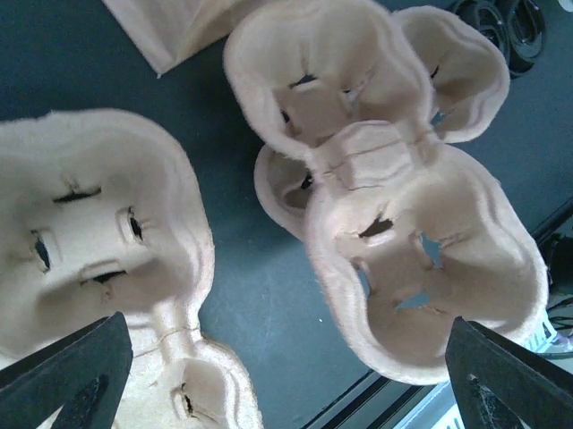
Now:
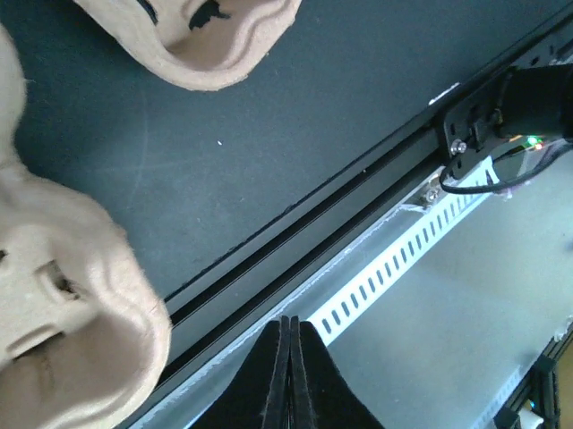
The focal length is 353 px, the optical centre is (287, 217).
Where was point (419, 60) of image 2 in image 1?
hidden
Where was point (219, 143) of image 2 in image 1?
[320, 320]
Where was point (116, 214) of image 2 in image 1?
hidden
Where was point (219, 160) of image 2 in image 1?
[319, 333]
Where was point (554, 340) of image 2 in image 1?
out of view
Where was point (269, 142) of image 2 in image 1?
hidden
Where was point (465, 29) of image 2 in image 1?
hidden
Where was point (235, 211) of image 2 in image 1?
[329, 375]
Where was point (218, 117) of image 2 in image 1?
[320, 300]
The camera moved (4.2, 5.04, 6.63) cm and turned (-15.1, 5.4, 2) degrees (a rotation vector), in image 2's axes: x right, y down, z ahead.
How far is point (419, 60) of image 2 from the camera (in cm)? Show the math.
In image 1: hidden, so can't triangulate
Estimated depth ≈ 28.8 cm
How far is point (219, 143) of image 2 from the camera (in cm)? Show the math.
In image 1: (320, 320)
Lens distortion: small
Corrected for the turn = (320, 320) rotated by (15.1, -5.4, -2) degrees = (288, 223)
Parallax in y = 223 - 143 = 80 px
Pixels from centre = 223 - 217 = 6 px
Depth = (focal length × move down - pixels from centre × move ahead) / parallax = (353 × 5.04 - 6 × 6.63) / 80 = (1779.12 - 39.78) / 80 = 1739.34 / 80 = 21.7 cm
